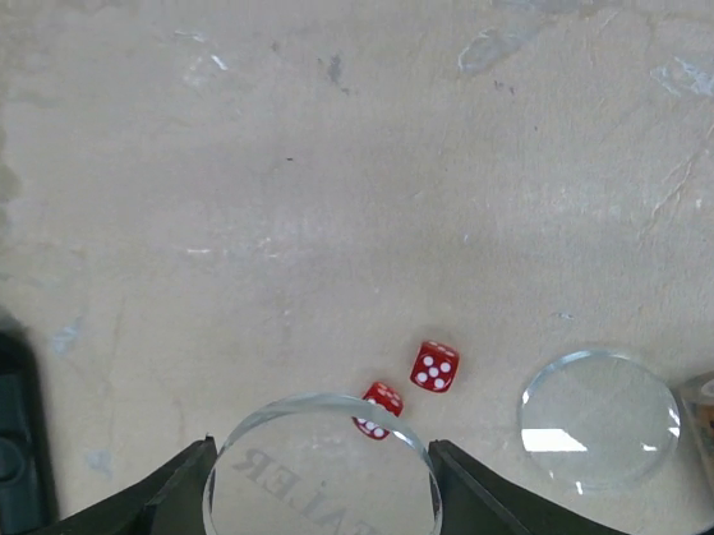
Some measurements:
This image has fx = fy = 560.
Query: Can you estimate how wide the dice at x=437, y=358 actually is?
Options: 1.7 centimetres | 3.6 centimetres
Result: 1.7 centimetres
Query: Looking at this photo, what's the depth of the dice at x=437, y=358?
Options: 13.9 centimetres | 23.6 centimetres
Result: 23.6 centimetres
